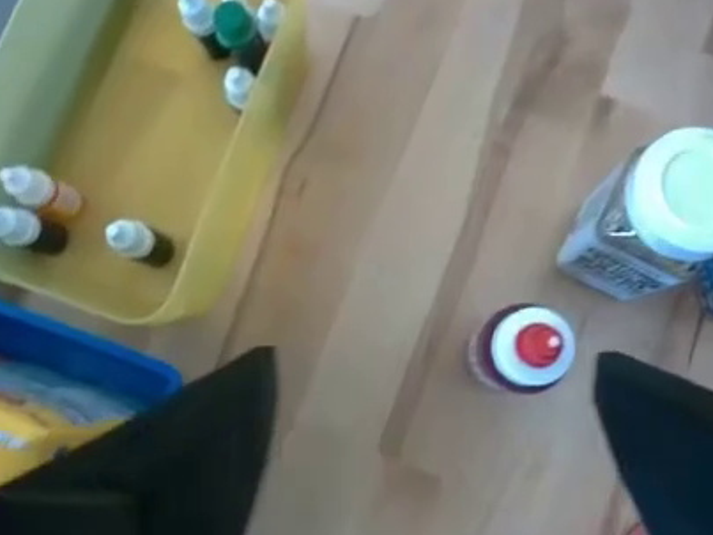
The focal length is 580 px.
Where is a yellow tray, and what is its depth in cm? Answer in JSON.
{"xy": [99, 107], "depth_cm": 32.7}
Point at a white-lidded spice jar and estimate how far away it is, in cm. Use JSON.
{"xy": [676, 206], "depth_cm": 19.2}
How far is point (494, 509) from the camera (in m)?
0.28
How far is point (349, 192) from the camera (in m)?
0.31
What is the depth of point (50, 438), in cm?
17.3
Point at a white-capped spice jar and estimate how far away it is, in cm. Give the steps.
Location: (524, 344)
Endpoints: (521, 303), (521, 392)
Size in pixels = 392 - 303 = 89 px
Physical size ~ 3.2 cm
Distance from the camera = focal length * physical size / size in pixels = 580 * 3.2 / 89 = 20.9 cm
